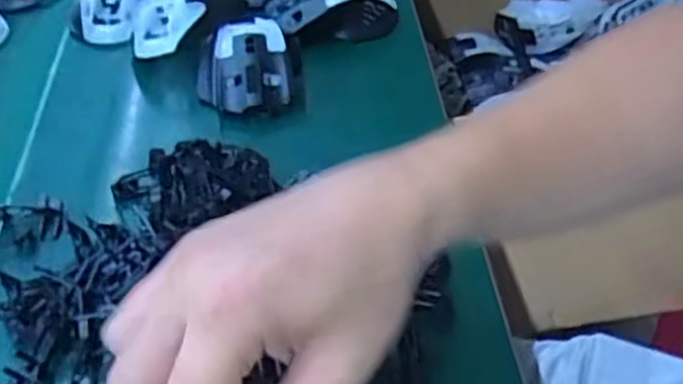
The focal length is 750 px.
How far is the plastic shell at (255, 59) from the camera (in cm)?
57.7
